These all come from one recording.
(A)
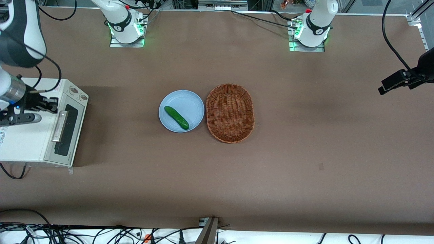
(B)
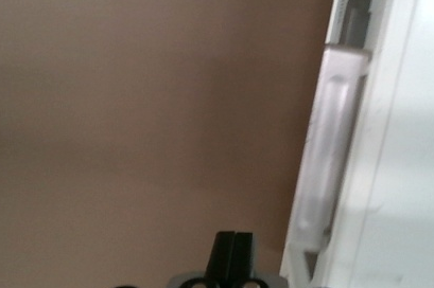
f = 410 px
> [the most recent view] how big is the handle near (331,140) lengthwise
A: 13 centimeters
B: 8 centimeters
A: 13 centimeters
